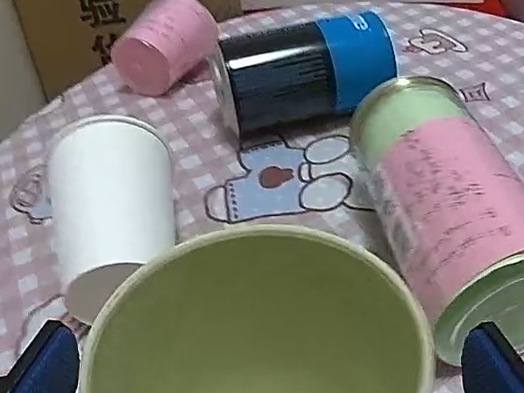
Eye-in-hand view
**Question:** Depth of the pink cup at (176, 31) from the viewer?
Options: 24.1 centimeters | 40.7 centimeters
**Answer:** 40.7 centimeters

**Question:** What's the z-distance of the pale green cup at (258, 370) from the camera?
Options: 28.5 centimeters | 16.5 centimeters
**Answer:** 16.5 centimeters

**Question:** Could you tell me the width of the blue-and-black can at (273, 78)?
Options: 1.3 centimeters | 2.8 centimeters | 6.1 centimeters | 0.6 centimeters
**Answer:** 6.1 centimeters

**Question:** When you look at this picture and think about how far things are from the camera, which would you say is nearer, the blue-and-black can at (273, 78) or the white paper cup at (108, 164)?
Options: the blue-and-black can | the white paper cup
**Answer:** the white paper cup

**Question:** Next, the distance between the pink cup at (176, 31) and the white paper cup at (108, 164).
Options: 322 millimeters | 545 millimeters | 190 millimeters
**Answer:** 190 millimeters

